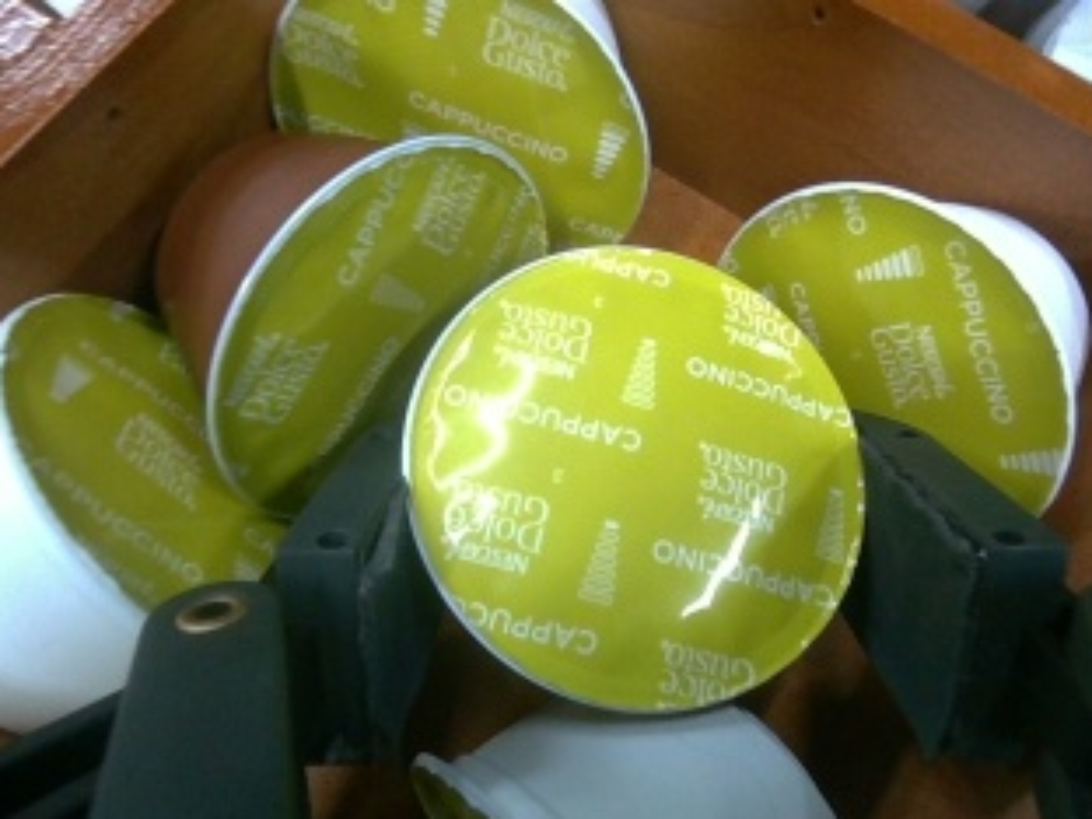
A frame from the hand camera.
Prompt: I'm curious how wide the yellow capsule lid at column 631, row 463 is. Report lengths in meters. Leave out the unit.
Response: 0.045

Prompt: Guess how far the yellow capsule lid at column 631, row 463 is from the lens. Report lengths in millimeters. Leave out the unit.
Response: 73

